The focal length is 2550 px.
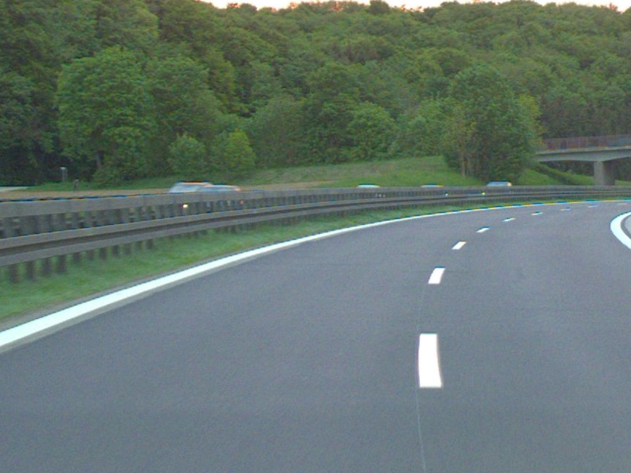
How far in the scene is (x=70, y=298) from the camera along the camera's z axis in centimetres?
2918

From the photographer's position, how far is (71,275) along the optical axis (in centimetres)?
3444

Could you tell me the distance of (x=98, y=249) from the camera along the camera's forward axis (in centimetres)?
3441

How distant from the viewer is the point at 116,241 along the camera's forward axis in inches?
1437

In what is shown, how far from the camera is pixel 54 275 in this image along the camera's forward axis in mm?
33388
